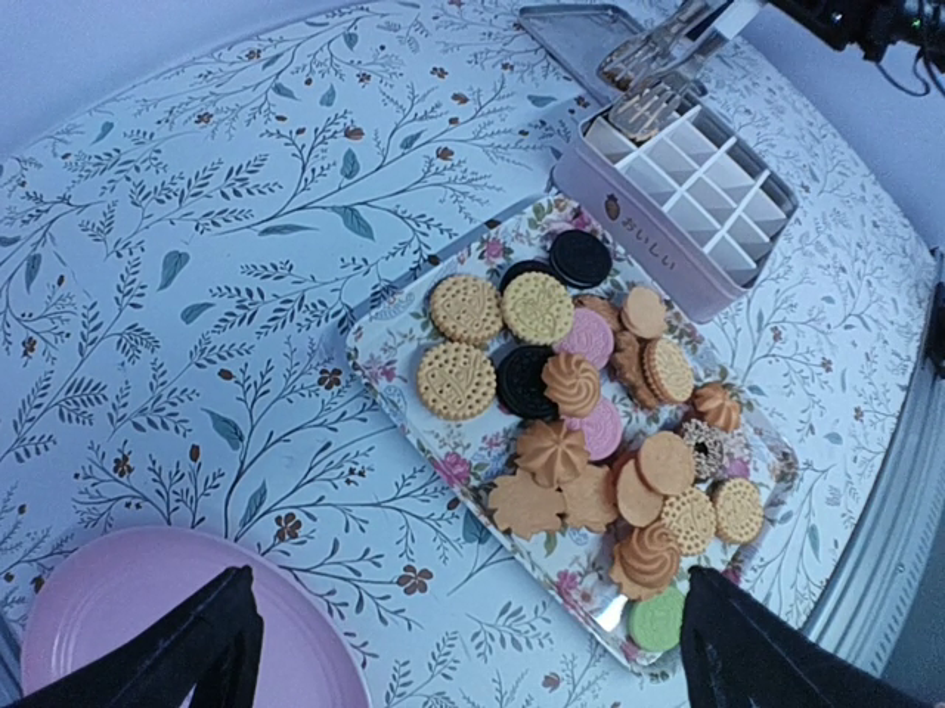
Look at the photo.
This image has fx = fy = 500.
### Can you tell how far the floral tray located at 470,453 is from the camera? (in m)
0.289 meters or so.

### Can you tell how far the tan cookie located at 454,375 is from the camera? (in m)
0.294 meters or so.

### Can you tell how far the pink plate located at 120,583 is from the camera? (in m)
0.204 meters or so.

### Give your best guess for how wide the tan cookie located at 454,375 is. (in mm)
It's about 46 millimeters across.

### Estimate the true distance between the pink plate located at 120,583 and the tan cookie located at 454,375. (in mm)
It comes to 227 millimeters.

